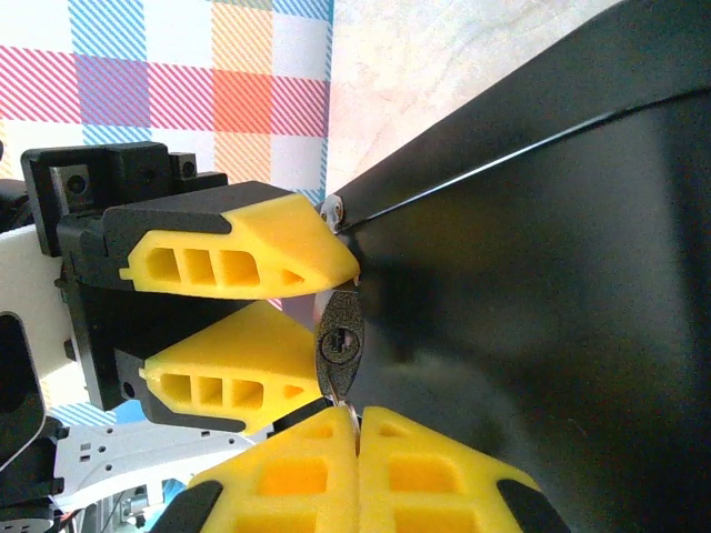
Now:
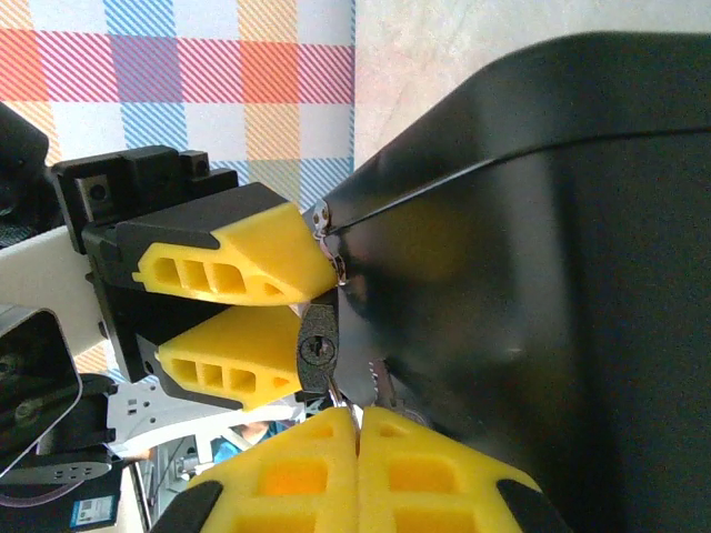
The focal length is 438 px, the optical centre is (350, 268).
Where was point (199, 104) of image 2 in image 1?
[167, 130]
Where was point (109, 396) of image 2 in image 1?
[58, 441]
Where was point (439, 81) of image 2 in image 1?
[419, 127]
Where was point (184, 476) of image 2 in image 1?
[131, 520]
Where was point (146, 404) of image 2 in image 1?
[101, 449]
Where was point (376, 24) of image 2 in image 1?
[353, 64]
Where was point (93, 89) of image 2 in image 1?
[54, 109]
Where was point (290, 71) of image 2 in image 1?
[263, 102]
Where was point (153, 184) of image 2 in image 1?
moved
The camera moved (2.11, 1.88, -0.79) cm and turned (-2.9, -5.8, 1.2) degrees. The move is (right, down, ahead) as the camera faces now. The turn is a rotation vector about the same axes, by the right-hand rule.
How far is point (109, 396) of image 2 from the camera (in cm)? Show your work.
Same point in image 1: (58, 441)
Lens distortion: small
Corrected for the turn = (58, 441) rotated by (2.9, 5.8, -1.2) degrees = (126, 412)
Disparity in x = 126 − 109 = 17 px
Pixels from centre = 126 − 350 = -224 px
Depth = (focal length × move right − pixels from centre × move ahead) ÷ disparity = (438 × 2.11 − (-224) × (-0.79)) ÷ 17 = (924.18 − 176.96) ÷ 17 = 747.22 ÷ 17 = 44.0 cm
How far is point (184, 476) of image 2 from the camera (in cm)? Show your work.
Same point in image 1: (131, 520)
Lens distortion: small
Corrected for the turn = (131, 520) rotated by (2.9, 5.8, -1.2) degrees = (193, 485)
Disparity in x = 193 − 184 = 9 px, too small to triangulate
Estimated depth ≈ 98.6 cm
